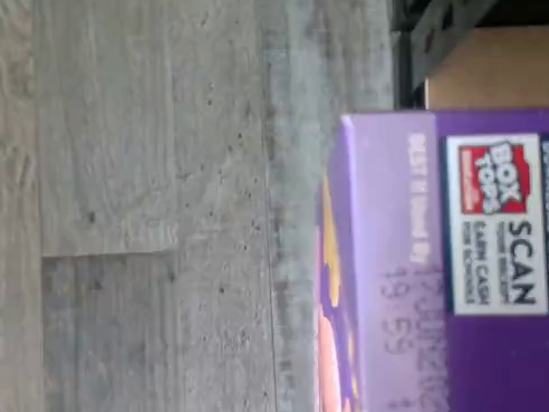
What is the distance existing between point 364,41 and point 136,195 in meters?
0.18

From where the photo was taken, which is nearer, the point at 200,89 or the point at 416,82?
the point at 416,82

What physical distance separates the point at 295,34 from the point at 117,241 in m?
0.17

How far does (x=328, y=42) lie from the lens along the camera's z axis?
1.422 ft

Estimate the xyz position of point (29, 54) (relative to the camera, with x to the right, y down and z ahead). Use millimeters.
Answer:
(-155, -96, 433)

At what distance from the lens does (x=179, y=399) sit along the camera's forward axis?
0.42 meters

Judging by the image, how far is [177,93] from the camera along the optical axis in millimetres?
431

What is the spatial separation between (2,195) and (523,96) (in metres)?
0.32

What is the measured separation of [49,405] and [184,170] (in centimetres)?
16.7

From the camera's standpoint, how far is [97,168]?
42.9 centimetres

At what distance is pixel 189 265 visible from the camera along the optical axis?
1.395ft

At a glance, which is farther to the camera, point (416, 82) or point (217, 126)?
point (217, 126)

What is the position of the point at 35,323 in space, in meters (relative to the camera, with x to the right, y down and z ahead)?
(-0.149, 0.073, 0.424)

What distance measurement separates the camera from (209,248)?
0.43 metres

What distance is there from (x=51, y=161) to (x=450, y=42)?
0.845 ft

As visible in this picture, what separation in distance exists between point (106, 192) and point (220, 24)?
0.13m

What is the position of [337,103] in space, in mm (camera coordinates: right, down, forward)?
(41, -66, 431)

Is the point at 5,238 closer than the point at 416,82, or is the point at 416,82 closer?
the point at 416,82

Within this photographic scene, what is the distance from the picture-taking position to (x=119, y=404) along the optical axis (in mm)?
421

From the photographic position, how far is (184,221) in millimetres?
427

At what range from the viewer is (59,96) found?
0.43m
